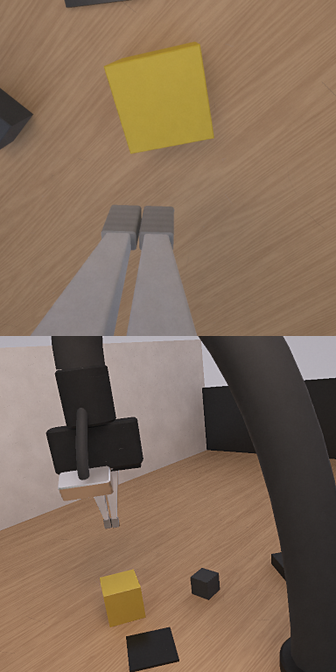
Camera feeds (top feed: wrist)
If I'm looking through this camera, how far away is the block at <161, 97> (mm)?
Looks like 159 millimetres.
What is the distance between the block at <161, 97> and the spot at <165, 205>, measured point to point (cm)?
Close to 12.9 centimetres.
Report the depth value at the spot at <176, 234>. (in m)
It's 0.278 metres away.
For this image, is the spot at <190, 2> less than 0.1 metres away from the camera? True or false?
False.
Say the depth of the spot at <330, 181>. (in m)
Depth: 0.243 metres.
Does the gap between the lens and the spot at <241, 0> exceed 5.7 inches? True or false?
True.
